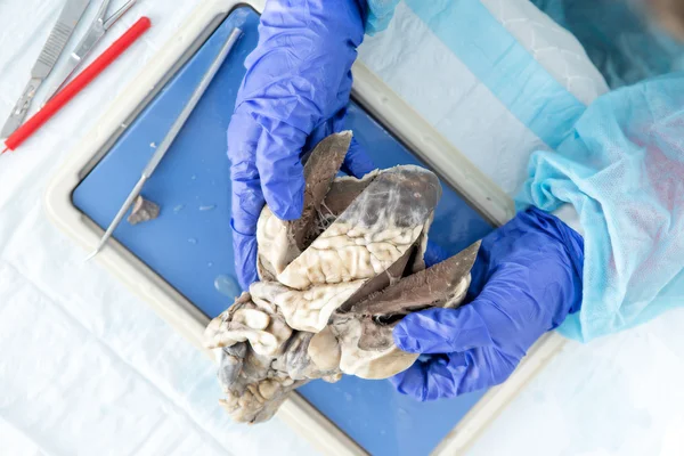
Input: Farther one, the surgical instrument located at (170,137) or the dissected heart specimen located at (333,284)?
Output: surgical instrument
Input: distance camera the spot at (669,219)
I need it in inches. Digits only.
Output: 20.2
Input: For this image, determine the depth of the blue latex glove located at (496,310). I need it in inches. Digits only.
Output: 19.8
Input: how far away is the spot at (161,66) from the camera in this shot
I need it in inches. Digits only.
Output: 20.7
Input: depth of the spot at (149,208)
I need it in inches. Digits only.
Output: 21.0
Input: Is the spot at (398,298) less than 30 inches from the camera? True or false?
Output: True
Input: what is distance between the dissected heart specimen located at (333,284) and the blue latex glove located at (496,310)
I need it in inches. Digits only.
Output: 4.5
